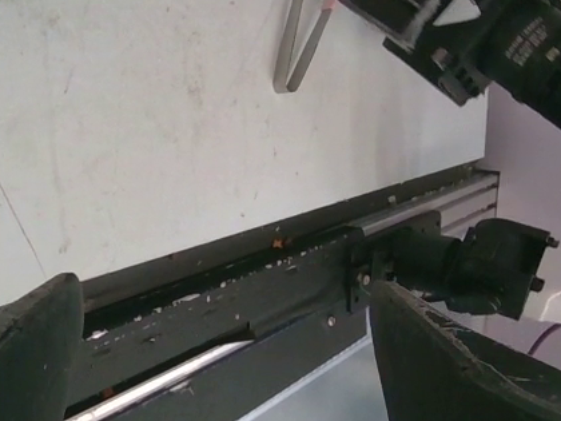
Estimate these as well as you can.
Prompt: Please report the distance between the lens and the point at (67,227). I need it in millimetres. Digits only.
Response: 323

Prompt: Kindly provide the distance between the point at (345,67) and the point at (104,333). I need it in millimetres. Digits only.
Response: 318

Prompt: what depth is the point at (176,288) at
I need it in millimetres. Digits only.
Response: 412

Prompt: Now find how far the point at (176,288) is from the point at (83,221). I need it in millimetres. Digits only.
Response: 103

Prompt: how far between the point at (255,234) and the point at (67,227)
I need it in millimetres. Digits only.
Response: 184

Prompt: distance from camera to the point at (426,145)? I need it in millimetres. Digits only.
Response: 679

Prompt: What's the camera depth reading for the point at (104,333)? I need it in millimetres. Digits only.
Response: 350

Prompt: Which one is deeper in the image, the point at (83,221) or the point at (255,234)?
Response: point at (255,234)

